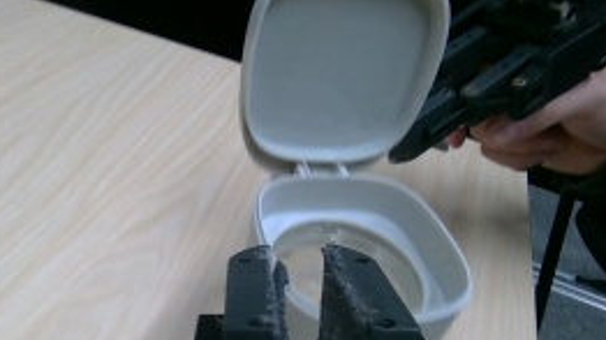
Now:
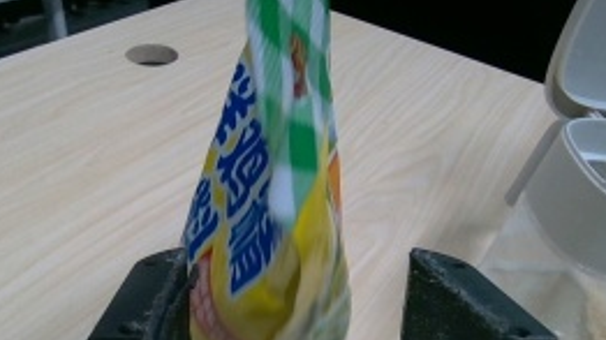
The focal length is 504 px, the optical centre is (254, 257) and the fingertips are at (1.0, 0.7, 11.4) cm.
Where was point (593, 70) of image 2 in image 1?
[289, 116]
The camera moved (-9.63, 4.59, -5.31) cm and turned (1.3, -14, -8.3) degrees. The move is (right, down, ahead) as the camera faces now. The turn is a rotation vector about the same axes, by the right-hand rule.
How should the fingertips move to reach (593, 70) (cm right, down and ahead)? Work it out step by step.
Same point in image 1: (289, 116)
Lens distortion: small
With the camera's turn undone = (289, 116) rotated by (-1.3, 14, 8.3) degrees = (437, 137)
Shift in x = 437 − 593 = -156 px
Pixels from centre = 437 − 254 = 183 px
Depth = (focal length × move right − pixels from centre × move ahead) / shift = (504 × (-9.63) − 183 × (-5.31)) / (-156) = (-4853.52 − (-971.73)) / (-156) = -3881.79 / (-156) = 24.9 cm
Right of the camera ≈ 16.9 cm
Down from the camera ≈ -9.3 cm
Offset = (right, down, depth) − fingertips = (16.9, -9.3, 24.9) − (1.0, 0.7, 11.4) = (15.9, -10.0, 13.5) cm
Between the fingers? no
